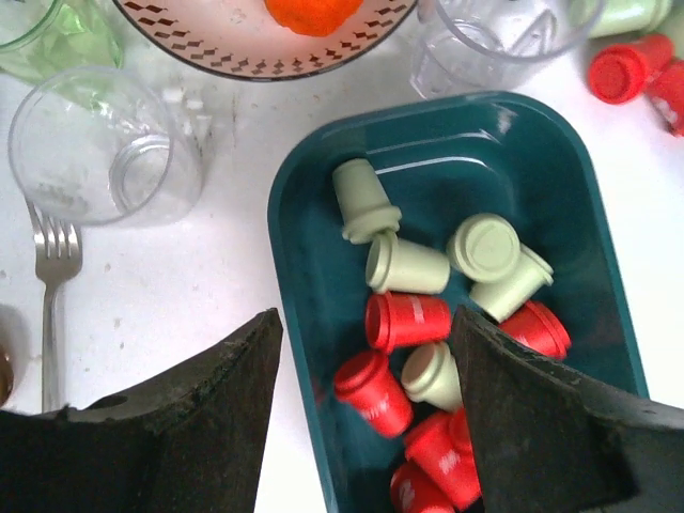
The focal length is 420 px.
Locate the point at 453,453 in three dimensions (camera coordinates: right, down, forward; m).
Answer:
(0.059, 0.103, 0.220)

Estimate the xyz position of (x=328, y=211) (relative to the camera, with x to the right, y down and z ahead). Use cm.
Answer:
(-0.9, -2.9, 25.9)

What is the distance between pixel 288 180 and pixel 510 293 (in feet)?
0.45

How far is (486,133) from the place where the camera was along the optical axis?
0.775ft

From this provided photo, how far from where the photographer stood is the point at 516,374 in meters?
0.09

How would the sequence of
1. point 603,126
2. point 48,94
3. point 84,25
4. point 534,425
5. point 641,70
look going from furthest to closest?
point 603,126 > point 641,70 > point 84,25 > point 48,94 > point 534,425

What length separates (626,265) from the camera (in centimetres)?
26.9

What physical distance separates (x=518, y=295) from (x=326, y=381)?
12.2 centimetres

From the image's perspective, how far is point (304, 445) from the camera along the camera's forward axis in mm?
258

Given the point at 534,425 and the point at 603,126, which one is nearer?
the point at 534,425

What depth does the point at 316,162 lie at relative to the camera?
22.2 cm

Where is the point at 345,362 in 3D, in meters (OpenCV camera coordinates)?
(0.002, 0.064, 0.257)

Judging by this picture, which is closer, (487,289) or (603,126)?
(487,289)

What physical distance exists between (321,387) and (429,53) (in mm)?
185

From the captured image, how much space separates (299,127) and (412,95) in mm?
75

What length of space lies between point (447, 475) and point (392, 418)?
39mm

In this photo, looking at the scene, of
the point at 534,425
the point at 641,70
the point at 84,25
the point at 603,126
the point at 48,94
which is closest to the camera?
the point at 534,425

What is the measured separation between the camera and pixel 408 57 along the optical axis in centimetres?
27.0

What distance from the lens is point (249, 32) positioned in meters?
0.26

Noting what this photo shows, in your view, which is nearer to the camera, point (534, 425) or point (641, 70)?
point (534, 425)

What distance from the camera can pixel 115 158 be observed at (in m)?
0.26

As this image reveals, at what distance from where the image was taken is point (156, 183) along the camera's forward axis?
259mm
